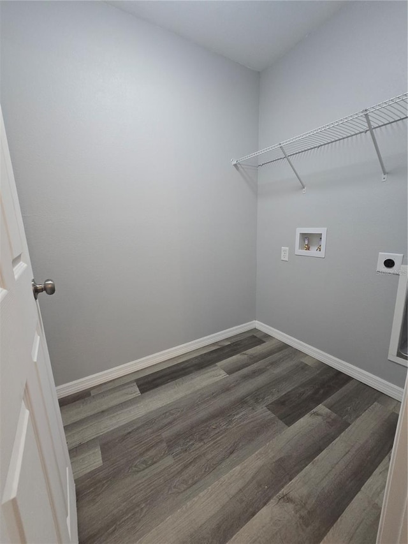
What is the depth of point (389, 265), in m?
1.41
